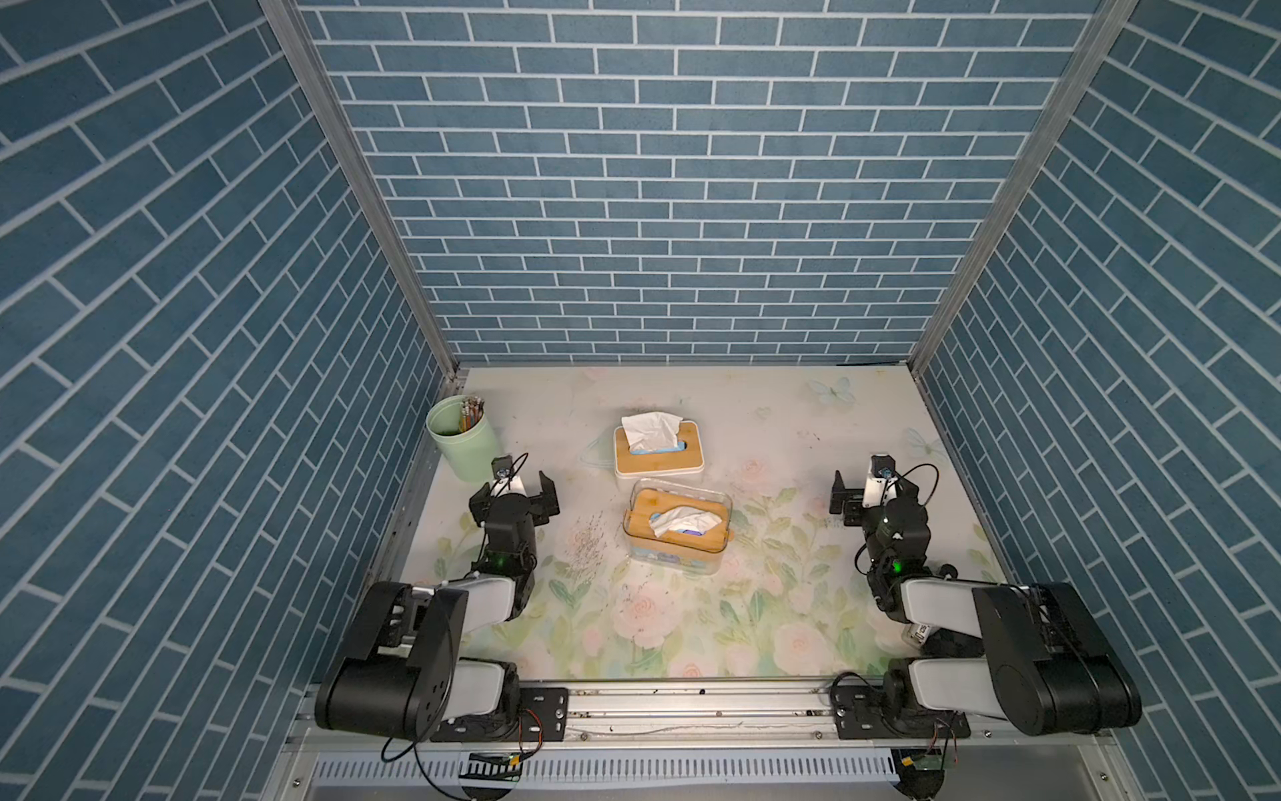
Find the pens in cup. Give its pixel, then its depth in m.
(470, 410), 0.906 m
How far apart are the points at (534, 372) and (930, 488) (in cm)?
93.8
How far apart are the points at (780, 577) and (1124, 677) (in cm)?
50.7
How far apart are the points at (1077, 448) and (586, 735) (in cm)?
88.9
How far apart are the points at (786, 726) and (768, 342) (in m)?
0.80
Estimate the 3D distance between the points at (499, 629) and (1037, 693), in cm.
74.1
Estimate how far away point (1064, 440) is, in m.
0.81
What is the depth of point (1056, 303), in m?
0.83
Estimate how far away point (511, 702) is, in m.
0.67
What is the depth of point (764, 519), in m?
0.96
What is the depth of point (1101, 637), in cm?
45.5
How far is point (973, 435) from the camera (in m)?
1.05
